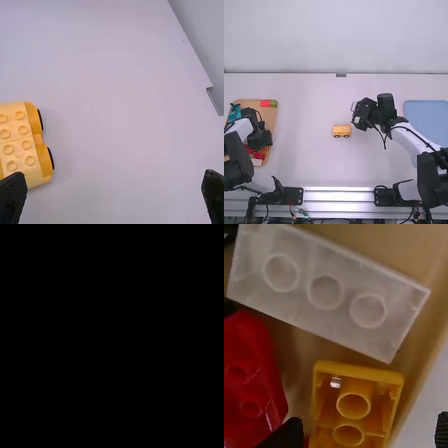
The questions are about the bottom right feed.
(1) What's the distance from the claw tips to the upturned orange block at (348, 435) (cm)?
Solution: about 1.6cm
